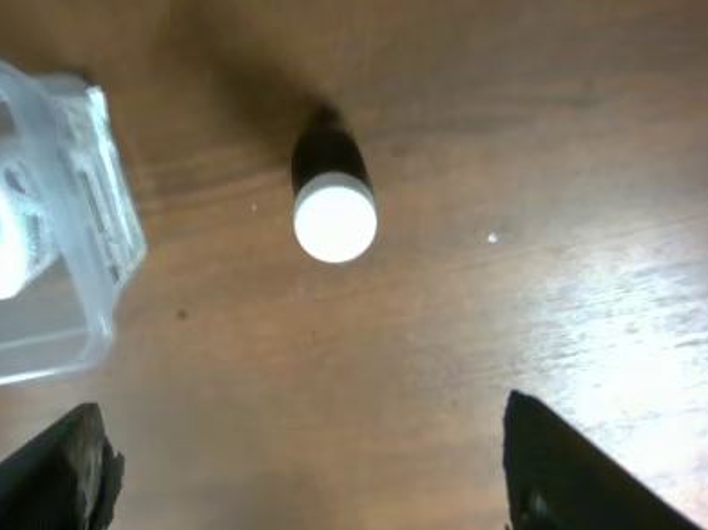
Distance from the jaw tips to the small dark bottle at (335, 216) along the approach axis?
11.6 cm
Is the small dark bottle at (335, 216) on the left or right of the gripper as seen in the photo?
right
